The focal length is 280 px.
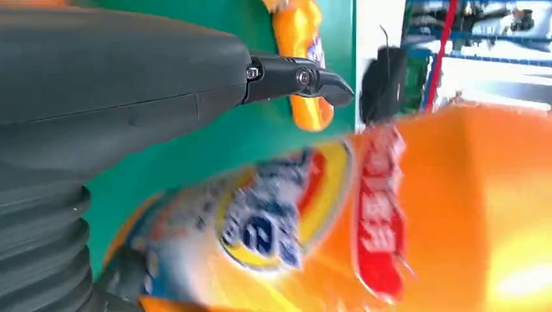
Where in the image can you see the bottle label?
[313, 227]

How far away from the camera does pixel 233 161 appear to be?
17.30 inches

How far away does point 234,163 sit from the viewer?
0.440m

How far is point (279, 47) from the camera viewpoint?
17.52 inches

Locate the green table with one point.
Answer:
[260,130]
